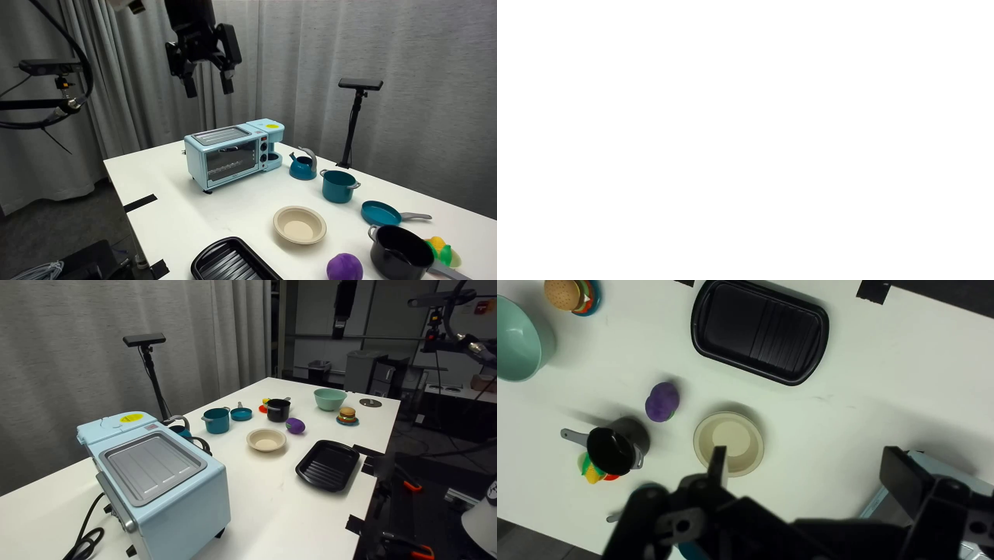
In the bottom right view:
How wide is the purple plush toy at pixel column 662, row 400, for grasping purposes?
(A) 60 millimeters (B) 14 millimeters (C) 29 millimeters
(A)
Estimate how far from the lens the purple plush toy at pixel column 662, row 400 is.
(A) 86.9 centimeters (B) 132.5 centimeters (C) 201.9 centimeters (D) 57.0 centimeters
(D)
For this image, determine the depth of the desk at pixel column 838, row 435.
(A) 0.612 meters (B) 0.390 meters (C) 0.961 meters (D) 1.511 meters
(A)
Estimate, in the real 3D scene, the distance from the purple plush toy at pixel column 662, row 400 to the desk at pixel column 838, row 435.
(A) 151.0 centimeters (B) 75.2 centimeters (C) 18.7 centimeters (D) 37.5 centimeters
(D)
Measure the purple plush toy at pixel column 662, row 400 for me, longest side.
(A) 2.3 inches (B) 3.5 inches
(B)
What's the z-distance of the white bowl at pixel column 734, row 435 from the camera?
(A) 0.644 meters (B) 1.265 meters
(A)
